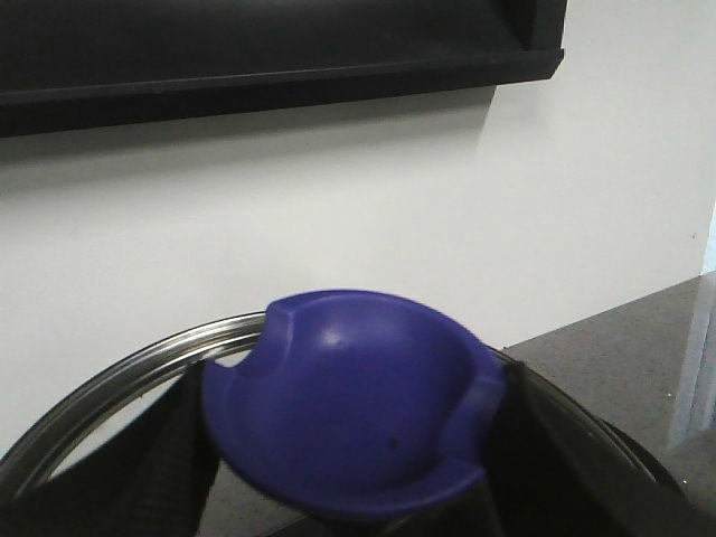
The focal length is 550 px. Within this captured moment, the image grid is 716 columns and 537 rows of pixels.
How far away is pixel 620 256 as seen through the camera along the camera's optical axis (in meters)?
0.680

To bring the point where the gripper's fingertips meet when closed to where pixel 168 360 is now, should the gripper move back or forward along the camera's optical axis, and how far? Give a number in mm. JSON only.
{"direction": "forward", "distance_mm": 45}

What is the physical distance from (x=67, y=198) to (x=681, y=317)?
2.219ft

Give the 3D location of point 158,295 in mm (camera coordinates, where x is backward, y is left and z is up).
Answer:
(-415, 150, -37)

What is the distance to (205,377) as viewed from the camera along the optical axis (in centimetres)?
9.9

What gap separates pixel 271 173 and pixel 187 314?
0.128 m

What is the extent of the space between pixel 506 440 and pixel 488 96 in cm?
44.9

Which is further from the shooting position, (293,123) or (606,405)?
(606,405)

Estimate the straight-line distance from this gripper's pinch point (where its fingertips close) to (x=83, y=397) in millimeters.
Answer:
84

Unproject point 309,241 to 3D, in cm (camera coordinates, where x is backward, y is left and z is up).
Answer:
(-46.2, 4.2, 0.4)

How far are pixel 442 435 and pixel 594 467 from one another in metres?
0.035

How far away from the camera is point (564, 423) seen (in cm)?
9.0

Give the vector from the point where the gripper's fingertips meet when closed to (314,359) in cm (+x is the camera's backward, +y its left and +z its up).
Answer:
(-0.7, 0.9, 0.8)

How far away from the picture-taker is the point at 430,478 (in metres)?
0.100

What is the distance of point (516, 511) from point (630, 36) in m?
0.591

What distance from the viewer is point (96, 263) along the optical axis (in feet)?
1.266

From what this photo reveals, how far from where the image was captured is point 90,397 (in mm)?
152

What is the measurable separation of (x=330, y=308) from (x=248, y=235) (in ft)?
1.037

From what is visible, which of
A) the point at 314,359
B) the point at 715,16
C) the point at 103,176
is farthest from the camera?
the point at 715,16

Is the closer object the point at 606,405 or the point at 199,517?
the point at 199,517

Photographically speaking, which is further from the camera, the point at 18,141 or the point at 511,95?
the point at 511,95

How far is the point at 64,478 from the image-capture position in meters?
0.069

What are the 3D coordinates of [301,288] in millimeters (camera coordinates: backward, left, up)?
(-475, 49, -36)

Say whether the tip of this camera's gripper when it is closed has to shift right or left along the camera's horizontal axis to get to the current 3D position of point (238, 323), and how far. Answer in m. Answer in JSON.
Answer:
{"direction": "left", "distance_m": 0.038}

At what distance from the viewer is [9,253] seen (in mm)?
358

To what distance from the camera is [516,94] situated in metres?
0.520

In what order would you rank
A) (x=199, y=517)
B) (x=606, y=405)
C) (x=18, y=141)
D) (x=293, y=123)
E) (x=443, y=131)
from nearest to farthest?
1. (x=199, y=517)
2. (x=18, y=141)
3. (x=293, y=123)
4. (x=443, y=131)
5. (x=606, y=405)
